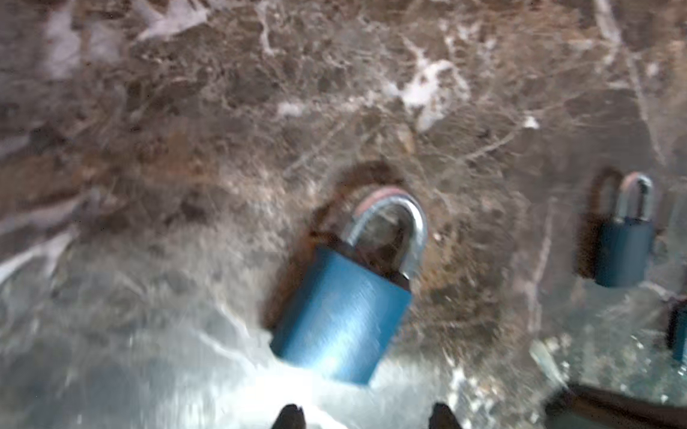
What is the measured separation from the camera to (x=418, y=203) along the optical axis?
0.160 metres

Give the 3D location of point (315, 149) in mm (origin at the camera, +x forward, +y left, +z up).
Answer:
(145, 10, 22)

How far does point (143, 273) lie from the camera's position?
0.130 metres

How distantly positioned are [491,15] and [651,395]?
0.296 meters

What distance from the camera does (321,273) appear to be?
5.56 inches

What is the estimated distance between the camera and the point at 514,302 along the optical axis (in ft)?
0.681

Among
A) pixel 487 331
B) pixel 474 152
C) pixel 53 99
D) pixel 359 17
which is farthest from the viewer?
pixel 487 331

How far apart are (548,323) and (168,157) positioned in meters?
0.208

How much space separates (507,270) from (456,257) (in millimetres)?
36

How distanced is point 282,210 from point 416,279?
6.8cm

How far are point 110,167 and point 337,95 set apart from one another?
74 mm

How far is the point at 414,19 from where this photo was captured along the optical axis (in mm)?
151

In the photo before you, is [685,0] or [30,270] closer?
[30,270]

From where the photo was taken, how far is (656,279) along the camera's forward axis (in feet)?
0.870

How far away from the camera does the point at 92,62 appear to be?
114 mm

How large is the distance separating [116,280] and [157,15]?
74 mm

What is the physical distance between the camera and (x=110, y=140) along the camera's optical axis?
0.120 metres

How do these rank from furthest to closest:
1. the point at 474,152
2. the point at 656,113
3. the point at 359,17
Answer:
the point at 656,113 → the point at 474,152 → the point at 359,17

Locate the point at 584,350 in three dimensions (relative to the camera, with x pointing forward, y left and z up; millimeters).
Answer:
(244, -149, -78)

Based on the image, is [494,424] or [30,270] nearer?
[30,270]

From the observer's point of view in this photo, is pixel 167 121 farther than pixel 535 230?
No

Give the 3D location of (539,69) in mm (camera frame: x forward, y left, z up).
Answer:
(183, -93, 64)

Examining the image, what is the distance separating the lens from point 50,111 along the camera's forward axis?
0.369 feet
